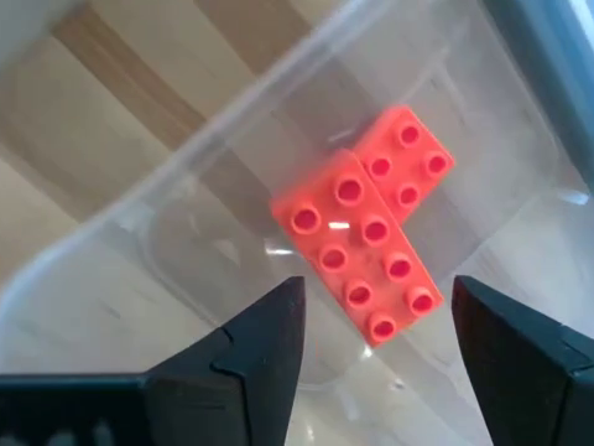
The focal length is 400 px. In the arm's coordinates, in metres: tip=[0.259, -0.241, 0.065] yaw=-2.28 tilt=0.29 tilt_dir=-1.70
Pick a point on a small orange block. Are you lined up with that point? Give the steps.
Small orange block: at (335, 218)
Going straight down, the gripper lands at: (358, 264)
Offset right in the image: about -0.008 m
Offset up in the image: about 0.016 m
Image right, in the arm's axes = (cos(yaw), sin(yaw)) = (cos(-2.28), sin(-2.28)) = (-0.651, -0.759)
Image up, in the arm's axes = (-sin(yaw), cos(yaw)) = (0.759, -0.651)
Move = offset right * image right + offset up * image up = -0.008 * (-0.651, -0.759) + 0.016 * (0.759, -0.651) = (0.017, -0.004) m
Goal = tip + move = (0.259, -0.241) + (0.017, -0.004) = (0.276, -0.245) m
Distance to move = sqrt(0.017^2 + (-0.004)^2) = 0.017 m
Lined up (within 0.02 m)? 0.017 < 0.02, so yes
